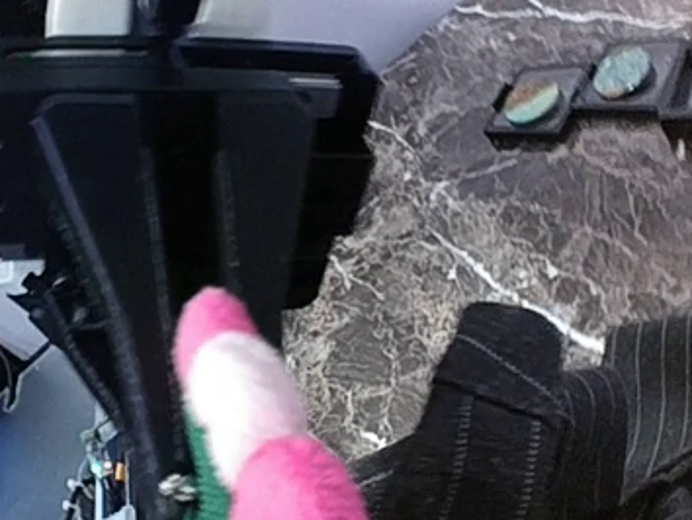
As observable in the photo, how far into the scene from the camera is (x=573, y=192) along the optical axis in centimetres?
39.4

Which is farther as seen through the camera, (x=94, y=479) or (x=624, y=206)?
(x=94, y=479)

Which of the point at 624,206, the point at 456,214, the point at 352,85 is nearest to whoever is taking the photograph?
the point at 352,85

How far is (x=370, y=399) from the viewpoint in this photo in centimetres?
39.4

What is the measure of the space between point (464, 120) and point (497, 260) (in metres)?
0.159

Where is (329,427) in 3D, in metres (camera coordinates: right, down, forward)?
(-0.009, 0.101, 0.400)

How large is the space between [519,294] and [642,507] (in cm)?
19.2

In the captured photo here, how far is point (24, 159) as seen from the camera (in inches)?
4.96

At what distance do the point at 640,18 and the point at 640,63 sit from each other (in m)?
0.080

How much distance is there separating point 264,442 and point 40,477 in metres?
0.589

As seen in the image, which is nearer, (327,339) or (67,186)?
(67,186)

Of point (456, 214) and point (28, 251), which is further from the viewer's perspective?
point (456, 214)

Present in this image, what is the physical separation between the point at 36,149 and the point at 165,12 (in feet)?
0.141

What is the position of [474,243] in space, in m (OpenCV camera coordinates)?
(0.082, -0.010, 0.425)

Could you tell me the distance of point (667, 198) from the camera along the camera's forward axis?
34.4 cm

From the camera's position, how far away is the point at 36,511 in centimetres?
53.4

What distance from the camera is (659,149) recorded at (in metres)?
0.368

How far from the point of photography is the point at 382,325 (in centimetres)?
43.2

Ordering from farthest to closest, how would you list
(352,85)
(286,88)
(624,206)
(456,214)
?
(456,214) → (624,206) → (352,85) → (286,88)

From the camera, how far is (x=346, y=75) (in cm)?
16.1

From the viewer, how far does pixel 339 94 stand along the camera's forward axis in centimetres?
16.0

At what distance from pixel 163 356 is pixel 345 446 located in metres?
0.290

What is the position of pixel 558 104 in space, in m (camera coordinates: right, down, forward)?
(0.147, -0.104, 0.437)
